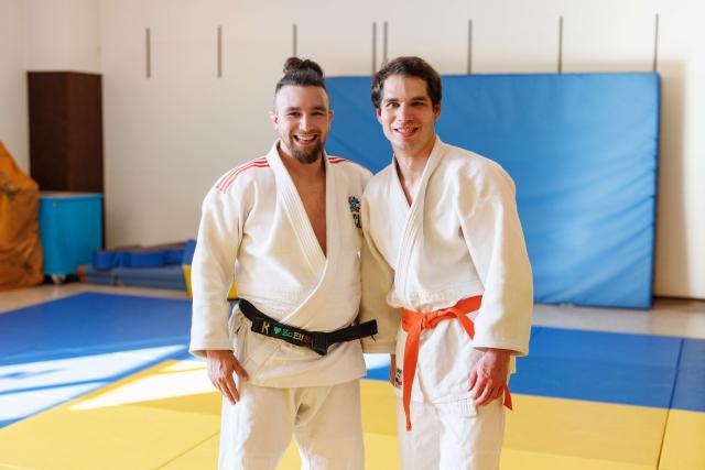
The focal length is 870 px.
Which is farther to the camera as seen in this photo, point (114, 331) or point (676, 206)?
point (676, 206)

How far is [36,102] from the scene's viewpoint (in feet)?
30.2

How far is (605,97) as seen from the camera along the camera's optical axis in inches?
287

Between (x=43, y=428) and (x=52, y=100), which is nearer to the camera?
(x=43, y=428)

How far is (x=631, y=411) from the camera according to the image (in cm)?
440

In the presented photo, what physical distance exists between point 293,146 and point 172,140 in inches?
274

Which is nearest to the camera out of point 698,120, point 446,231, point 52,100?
point 446,231

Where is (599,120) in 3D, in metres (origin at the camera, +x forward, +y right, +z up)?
(7.32, 2.09, 0.97)

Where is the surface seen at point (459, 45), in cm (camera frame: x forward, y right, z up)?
(807, 100, 176)

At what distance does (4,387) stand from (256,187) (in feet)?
9.71

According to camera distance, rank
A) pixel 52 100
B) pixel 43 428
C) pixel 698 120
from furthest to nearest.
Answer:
pixel 52 100
pixel 698 120
pixel 43 428

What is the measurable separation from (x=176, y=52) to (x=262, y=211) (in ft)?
23.2

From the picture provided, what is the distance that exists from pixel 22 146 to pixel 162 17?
6.70 ft

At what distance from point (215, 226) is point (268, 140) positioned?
6391mm

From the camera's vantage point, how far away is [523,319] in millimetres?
2352

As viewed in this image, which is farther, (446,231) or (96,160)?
(96,160)

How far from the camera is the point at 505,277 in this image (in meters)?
2.30

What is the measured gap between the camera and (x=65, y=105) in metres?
9.06

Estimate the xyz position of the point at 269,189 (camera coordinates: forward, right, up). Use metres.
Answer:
(2.57, -0.25, 0.13)

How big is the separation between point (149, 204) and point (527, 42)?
436 centimetres

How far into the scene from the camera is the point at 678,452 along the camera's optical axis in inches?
148

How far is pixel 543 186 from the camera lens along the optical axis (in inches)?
296

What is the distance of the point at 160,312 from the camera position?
7133 millimetres
